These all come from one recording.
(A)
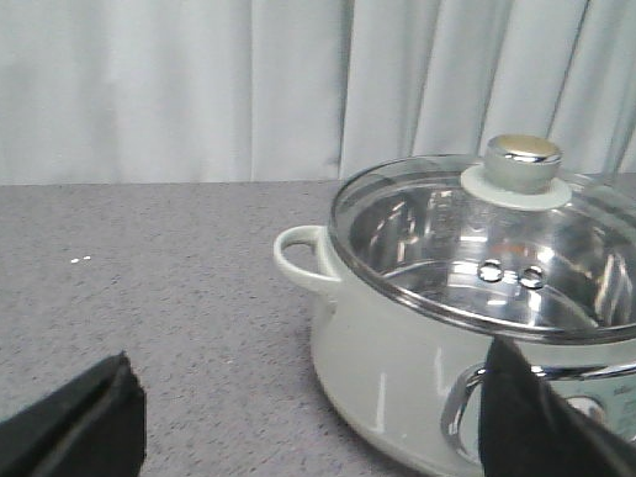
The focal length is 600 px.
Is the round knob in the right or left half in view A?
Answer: right
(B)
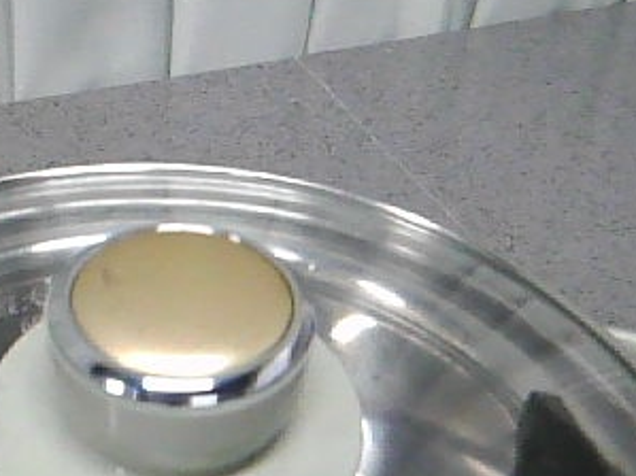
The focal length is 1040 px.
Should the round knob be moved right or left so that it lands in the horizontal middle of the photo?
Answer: right
